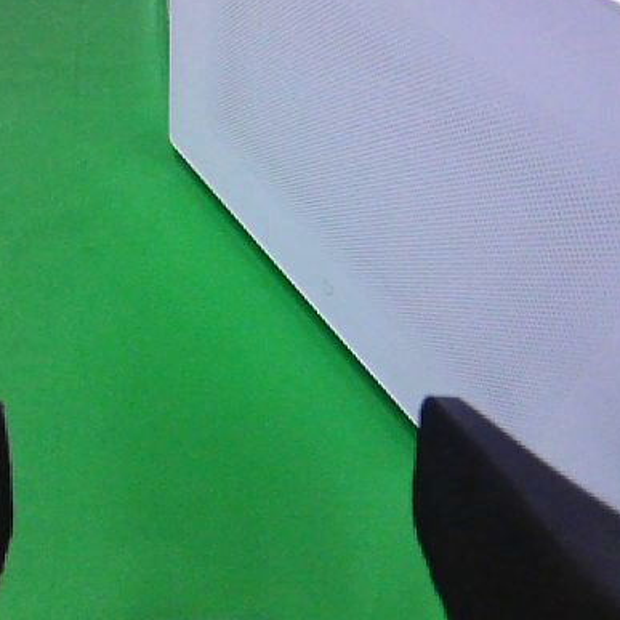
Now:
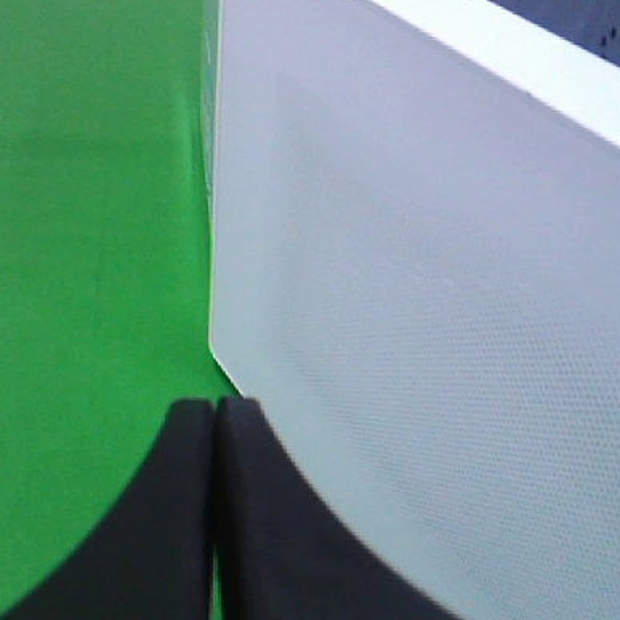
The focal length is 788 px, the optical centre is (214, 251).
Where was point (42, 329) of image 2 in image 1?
[29, 130]
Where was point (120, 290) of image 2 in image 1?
[94, 102]
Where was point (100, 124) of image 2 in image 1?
out of view
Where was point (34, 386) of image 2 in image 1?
[26, 171]
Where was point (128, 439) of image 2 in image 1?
[104, 207]
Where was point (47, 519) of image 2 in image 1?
[42, 258]
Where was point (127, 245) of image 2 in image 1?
[99, 68]
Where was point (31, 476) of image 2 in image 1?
[27, 231]
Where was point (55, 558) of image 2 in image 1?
[50, 282]
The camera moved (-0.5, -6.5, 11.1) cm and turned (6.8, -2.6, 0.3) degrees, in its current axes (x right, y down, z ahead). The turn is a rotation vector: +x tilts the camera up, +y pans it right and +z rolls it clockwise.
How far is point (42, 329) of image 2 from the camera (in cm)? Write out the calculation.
Match in image 1: (29, 130)
Lens distortion: small
Corrected for the turn = (29, 130) rotated by (-6.8, 2.6, -0.3) degrees = (68, 226)
Parallax in y = 226 − 329 = -103 px
Pixels from centre = 226 − 251 = -25 px
Depth = (focal length × move down − pixels from centre × move ahead) / parallax = (788 × (-6.5) − (-25) × 11.1) / (-103) = (-5122 − (-277.5)) / (-103) = -4844.5 / (-103) = 47.0 cm
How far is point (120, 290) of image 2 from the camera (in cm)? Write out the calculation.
Match in image 1: (94, 102)
Lens distortion: small
Corrected for the turn = (94, 102) rotated by (-6.8, 2.6, -0.3) degrees = (131, 198)
Parallax in y = 198 − 290 = -92 px
Pixels from centre = 198 − 251 = -53 px
Depth = (focal length × move down − pixels from centre × move ahead) / parallax = (788 × (-6.5) − (-53) × 11.1) / (-92) = (-5122 − (-588.3)) / (-92) = -4533.7 / (-92) = 49.3 cm
